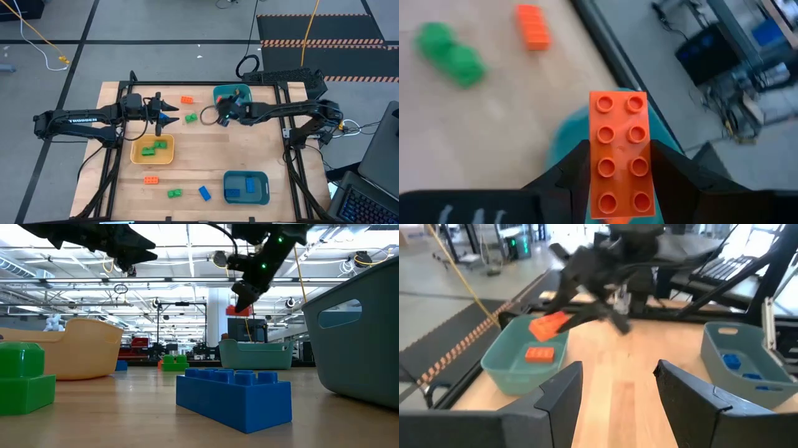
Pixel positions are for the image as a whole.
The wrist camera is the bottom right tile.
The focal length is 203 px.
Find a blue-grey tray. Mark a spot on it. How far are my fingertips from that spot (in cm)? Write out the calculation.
Where the fingertips would meet: pixel (618, 373), depth ≈ 11.0 cm
Blue-grey tray: pixel (738, 364), depth ≈ 47.0 cm
Forward = object depth - fingertip depth = 47.0 - 11.0 = 36.0 cm
Right of the fingertips ≈ 31.7 cm
Down from the fingertips ≈ 4.3 cm
Straight-line distance = sqrt(forward^2 + right^2 + down^2) = sqrt(36.0^2 + 31.7^2 + 4.3^2) = 48.2 cm
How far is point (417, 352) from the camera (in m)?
1.815
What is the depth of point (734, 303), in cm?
70.9
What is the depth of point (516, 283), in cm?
335.8
